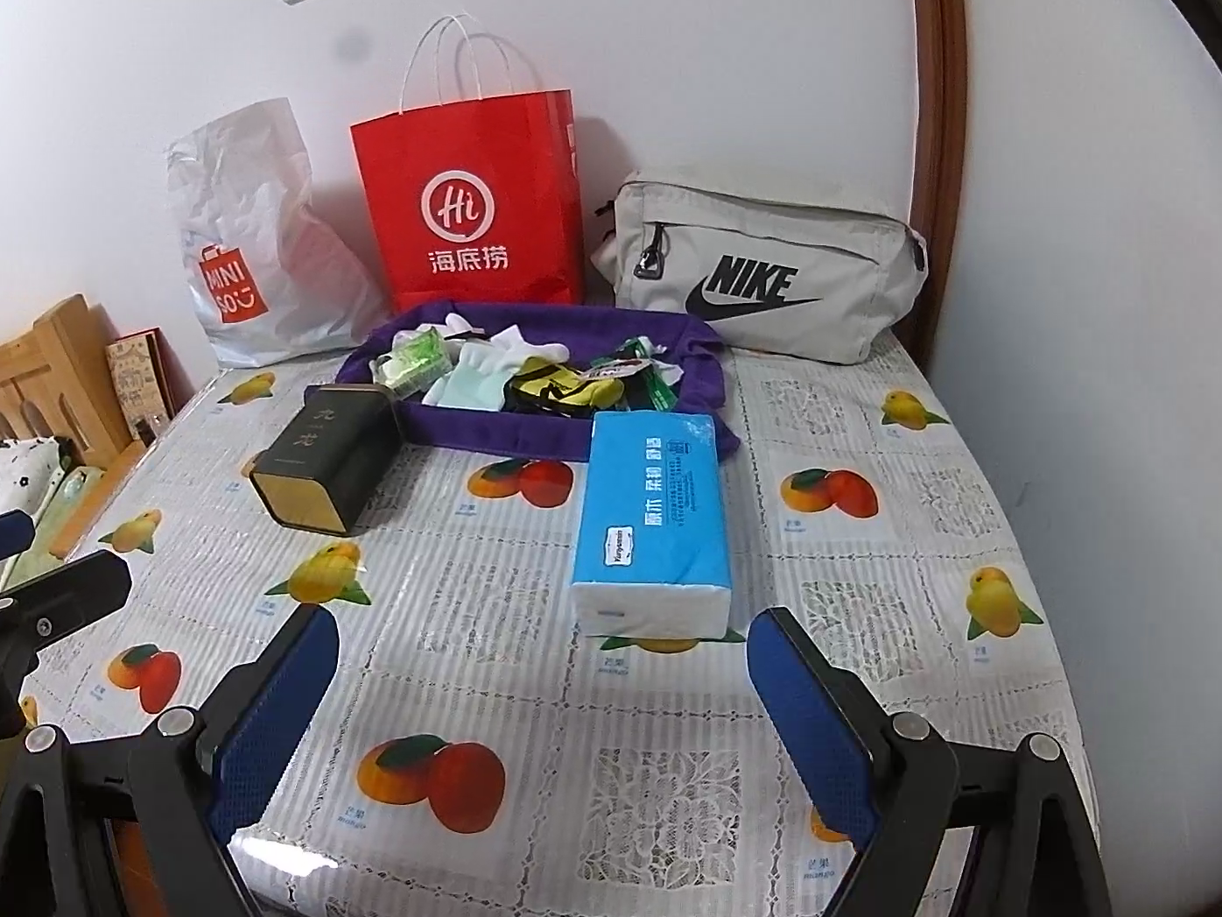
### If the blue tissue pack were tagged 'small' and the grey Nike pouch tagged 'large', would the tags be wrong?
no

### If you resized a life-size image of the grey Nike pouch to match the actual dimensions of the blue tissue pack, would you be shrinking it?
yes

### With scissors working down from the picture's top, which of the grey Nike pouch or the blue tissue pack do they reach first?
the grey Nike pouch

### Say the grey Nike pouch is blown leftward. Does it drift toward the edge or the middle of the image?
the middle

